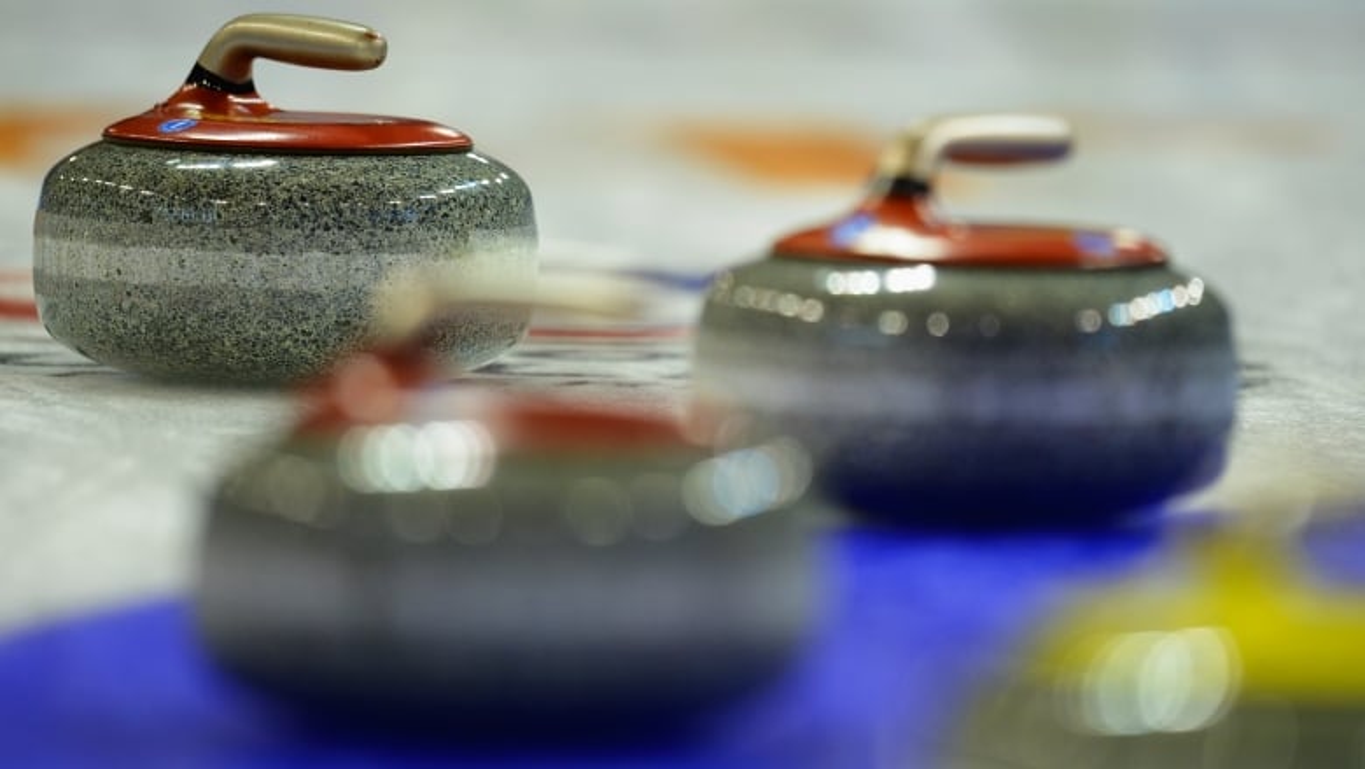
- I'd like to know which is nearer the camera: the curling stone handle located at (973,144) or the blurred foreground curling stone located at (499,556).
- The blurred foreground curling stone is in front.
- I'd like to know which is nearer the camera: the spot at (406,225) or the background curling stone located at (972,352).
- The background curling stone located at (972,352) is in front.
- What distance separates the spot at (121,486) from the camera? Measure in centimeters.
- It's roughly 199.1 centimeters from the lens.
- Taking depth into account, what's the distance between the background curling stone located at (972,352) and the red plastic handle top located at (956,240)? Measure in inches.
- roughly 3.2 inches
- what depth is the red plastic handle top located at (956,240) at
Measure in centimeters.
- Looks like 195.6 centimeters.
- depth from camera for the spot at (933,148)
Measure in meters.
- Depth: 1.989 meters.
